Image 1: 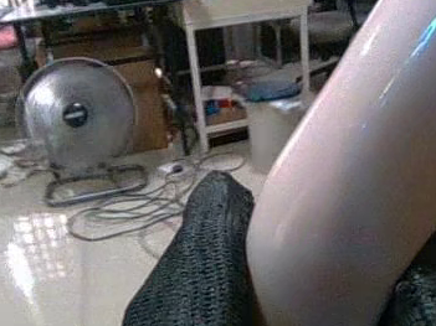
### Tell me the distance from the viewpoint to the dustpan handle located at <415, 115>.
Around 6.1 cm.

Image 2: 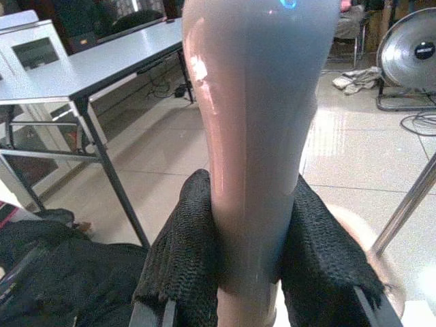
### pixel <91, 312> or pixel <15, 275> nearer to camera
Pixel <91, 312> is the nearer one.

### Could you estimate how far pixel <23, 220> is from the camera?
Roughly 92.1 cm.

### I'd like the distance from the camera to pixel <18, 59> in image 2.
Maybe 132.7 cm.

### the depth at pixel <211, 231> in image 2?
Looks like 6.4 cm.

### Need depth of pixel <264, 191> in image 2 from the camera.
Somewhere near 6.0 cm.

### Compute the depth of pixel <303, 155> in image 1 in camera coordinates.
Around 6.9 cm.

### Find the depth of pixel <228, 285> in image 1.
About 6.5 cm.

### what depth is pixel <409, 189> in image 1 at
Depth: 6.1 cm.

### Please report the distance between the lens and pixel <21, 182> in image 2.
It's 115.7 cm away.

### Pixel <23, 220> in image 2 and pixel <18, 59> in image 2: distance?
Best guess: 86.0 cm.

